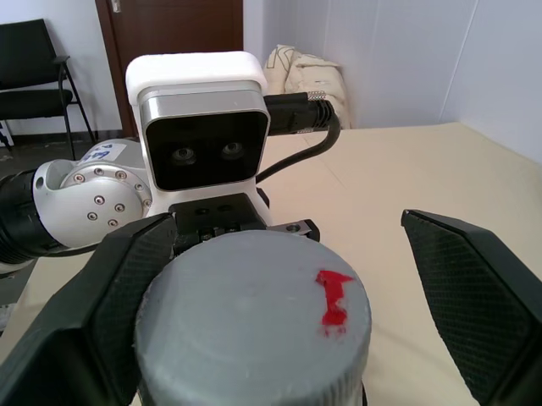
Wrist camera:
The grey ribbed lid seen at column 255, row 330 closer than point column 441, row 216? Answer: Yes.
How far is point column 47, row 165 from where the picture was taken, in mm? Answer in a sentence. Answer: Point column 47, row 165 has a depth from the camera of 204 millimetres.
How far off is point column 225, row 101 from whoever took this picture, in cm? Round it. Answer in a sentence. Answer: From where the picture was taken, point column 225, row 101 is about 11 centimetres away.
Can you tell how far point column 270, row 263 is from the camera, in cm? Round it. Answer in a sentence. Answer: The depth of point column 270, row 263 is 8 centimetres.
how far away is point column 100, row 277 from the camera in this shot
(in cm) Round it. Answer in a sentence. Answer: The distance from the camera to point column 100, row 277 is 6 centimetres.
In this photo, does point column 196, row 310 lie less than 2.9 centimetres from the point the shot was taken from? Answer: No.
